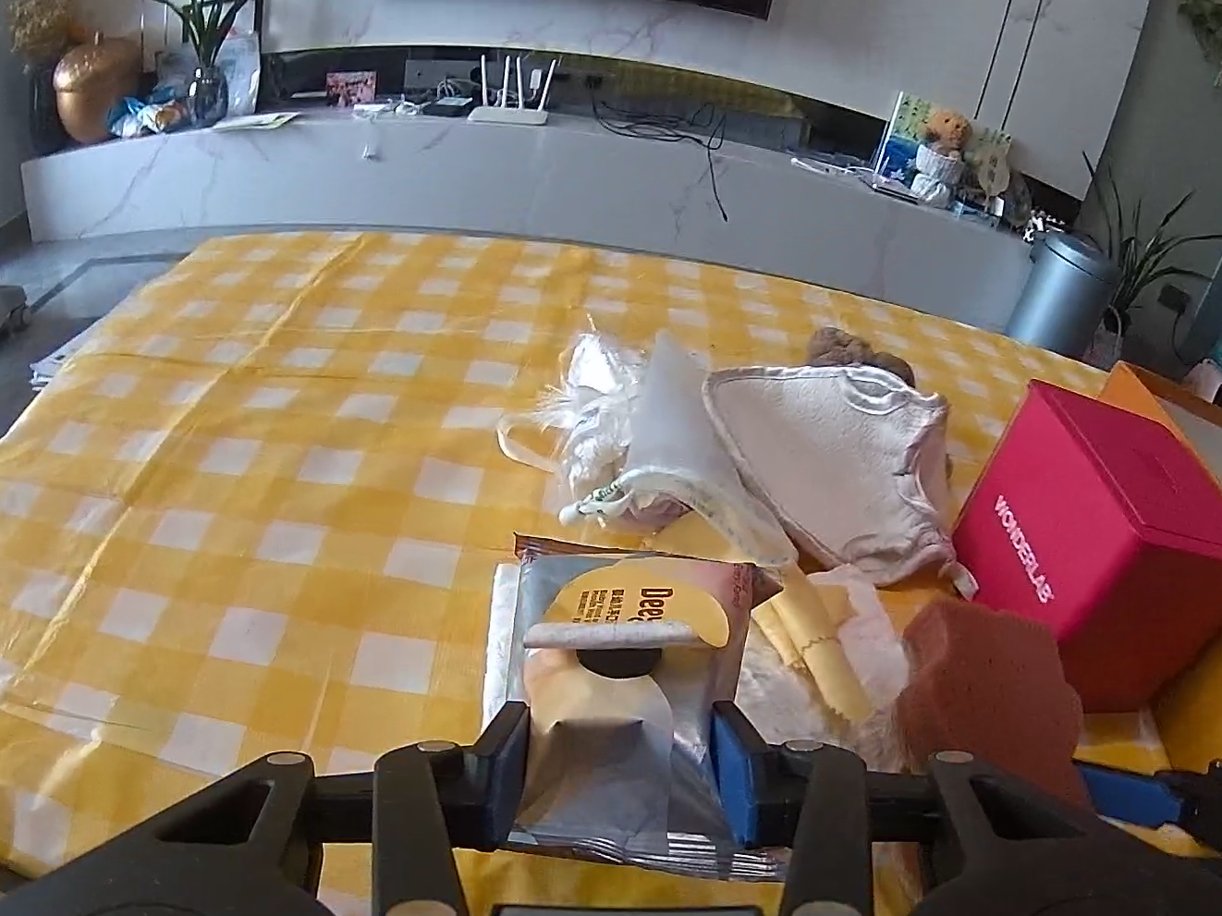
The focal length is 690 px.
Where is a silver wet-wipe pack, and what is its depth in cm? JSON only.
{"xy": [623, 676], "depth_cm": 13.7}
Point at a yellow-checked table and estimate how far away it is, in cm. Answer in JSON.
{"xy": [252, 453], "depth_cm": 32.4}
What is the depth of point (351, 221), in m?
1.526
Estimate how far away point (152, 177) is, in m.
1.348
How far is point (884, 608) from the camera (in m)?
0.297
